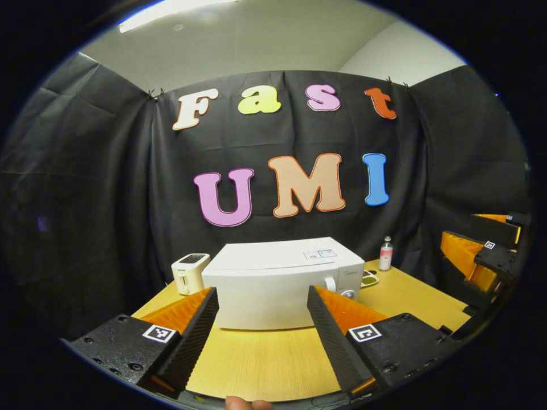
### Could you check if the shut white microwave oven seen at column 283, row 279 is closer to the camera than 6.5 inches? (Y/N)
N

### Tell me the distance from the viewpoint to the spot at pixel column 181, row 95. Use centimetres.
79.7 centimetres

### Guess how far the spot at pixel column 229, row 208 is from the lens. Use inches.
32.4 inches

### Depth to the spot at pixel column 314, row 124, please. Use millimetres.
808 millimetres

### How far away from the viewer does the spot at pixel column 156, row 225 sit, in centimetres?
79.9 centimetres

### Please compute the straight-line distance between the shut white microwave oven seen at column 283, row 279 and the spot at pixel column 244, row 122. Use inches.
31.5 inches

